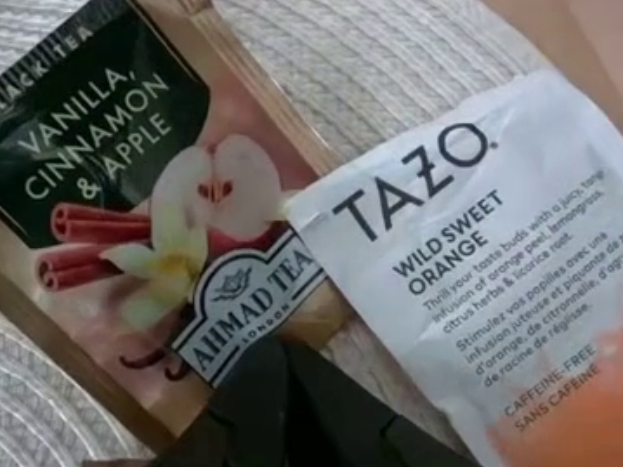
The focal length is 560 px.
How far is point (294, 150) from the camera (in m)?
0.091
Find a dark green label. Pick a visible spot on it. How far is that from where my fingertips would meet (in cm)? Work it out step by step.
Where the fingertips would meet: at (292, 371), depth: about 11.0 cm
Dark green label: at (72, 131), depth: about 8.6 cm
Ahead = object depth - fingertip depth = 8.6 - 11.0 = -2.4 cm
Right of the fingertips: about -3.6 cm
Down from the fingertips: about -4.1 cm
Straight-line distance = sqrt(ahead^2 + right^2 + down^2) = sqrt((-2.4)^2 + (-3.6)^2 + (-4.1)^2) = 6.0 cm
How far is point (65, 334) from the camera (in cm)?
8.8
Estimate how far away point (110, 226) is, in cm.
8.7
